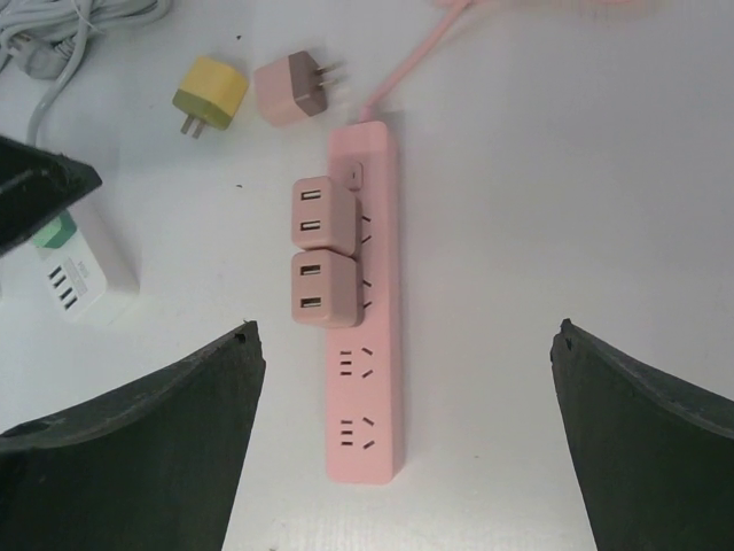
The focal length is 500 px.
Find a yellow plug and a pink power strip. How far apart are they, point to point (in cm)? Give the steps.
Yellow plug: pixel (208, 96), depth ≈ 37.3 cm
Pink power strip: pixel (364, 381), depth ≈ 30.2 cm
Offset across the image ≈ 23.6 cm
Depth offset = 37.3 − 30.2 = 7.1 cm
Straight-line distance = √(offset across the image² + depth offset²) = √(23.6² + 7.1²) = 24.6 cm
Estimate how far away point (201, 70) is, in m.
0.38
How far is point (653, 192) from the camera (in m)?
0.30
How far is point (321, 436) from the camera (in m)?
0.33
